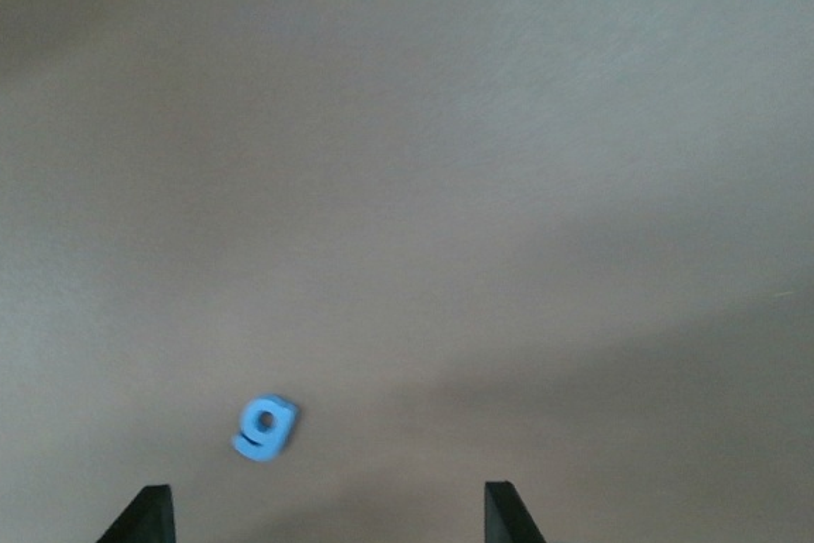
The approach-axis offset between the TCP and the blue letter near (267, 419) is 4.5 in.
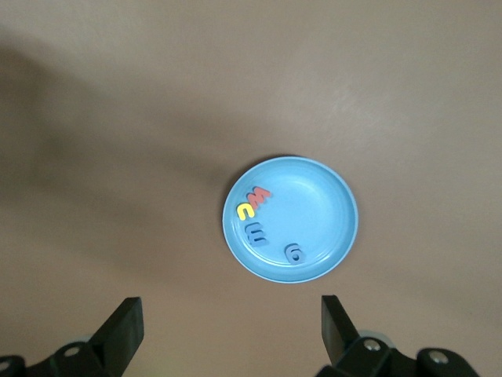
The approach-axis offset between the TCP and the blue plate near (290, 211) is 11.7 in.
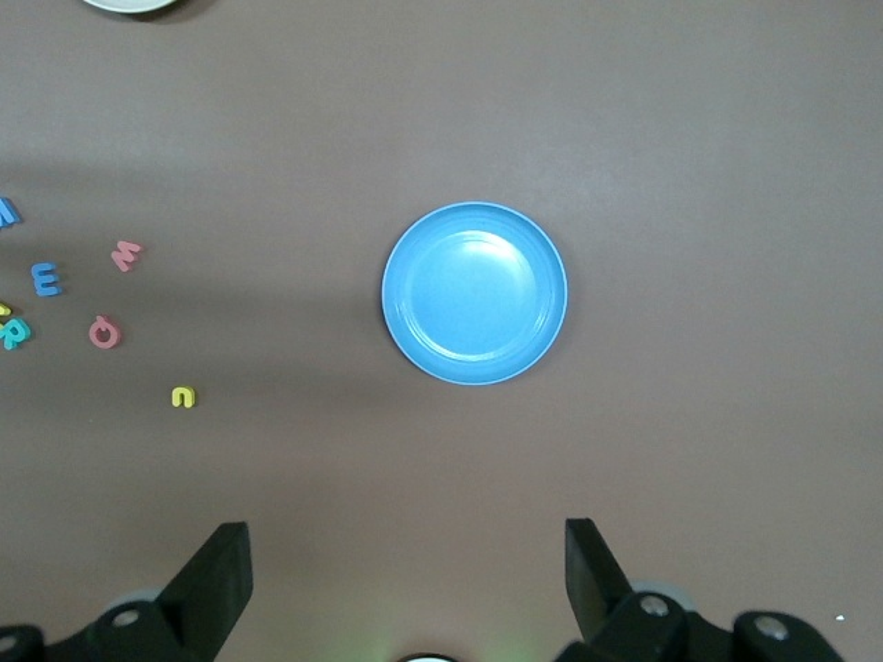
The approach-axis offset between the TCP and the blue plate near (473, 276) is 17.0 in.
